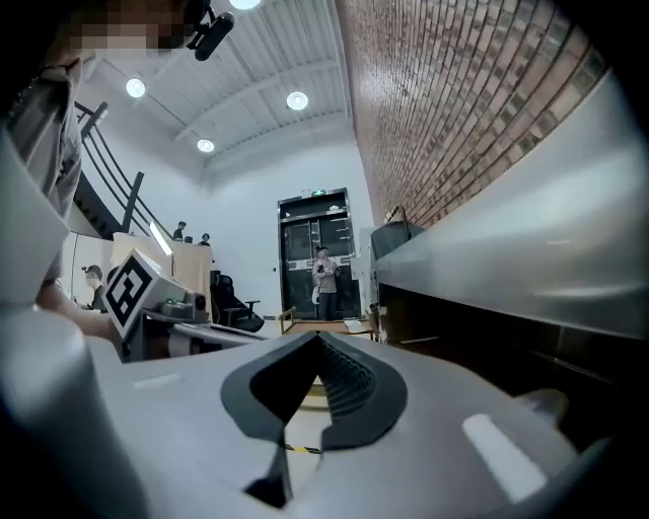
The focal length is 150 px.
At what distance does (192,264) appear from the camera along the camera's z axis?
2455mm

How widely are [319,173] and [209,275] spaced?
3.729m

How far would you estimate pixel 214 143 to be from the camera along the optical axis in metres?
4.071

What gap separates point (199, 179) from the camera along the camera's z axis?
447.2cm

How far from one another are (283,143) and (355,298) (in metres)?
5.186

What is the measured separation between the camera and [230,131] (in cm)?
379.9

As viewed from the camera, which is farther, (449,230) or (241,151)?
(241,151)

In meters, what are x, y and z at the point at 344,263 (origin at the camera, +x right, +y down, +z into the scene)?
(0.547, 0.162, 3.797)

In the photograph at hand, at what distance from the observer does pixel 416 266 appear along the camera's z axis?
0.694 ft

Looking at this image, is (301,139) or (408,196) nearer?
(408,196)

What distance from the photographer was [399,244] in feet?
3.412

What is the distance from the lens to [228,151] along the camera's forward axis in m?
4.726

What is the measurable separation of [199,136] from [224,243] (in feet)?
12.750

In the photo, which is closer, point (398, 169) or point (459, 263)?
point (459, 263)

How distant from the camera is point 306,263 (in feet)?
13.139

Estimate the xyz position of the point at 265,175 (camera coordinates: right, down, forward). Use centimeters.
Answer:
(-177.8, -251.5, 429.7)

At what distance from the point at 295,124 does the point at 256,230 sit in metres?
3.922
